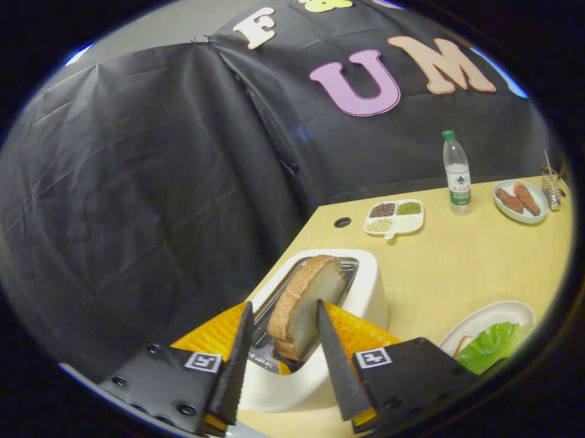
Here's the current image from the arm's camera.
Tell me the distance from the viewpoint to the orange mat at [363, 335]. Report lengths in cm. Looks like 8.7cm.
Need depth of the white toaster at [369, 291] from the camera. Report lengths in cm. It's 16.8cm away.
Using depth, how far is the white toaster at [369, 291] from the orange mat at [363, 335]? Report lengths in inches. roughly 3.5in
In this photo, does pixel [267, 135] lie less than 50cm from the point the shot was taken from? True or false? false
